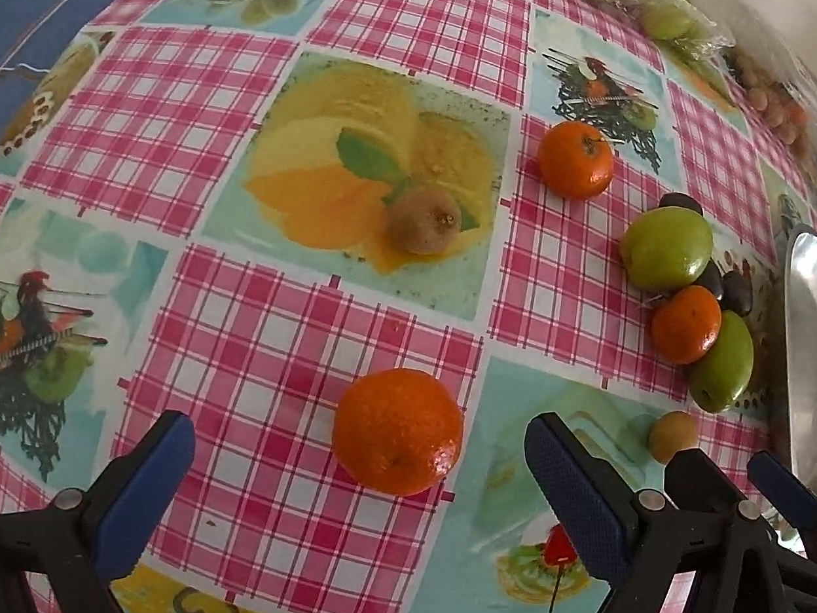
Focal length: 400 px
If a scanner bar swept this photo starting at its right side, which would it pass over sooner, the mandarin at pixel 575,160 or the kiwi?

the mandarin

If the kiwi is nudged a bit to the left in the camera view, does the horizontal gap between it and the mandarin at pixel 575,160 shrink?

no

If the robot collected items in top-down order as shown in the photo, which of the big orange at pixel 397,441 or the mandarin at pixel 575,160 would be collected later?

the big orange

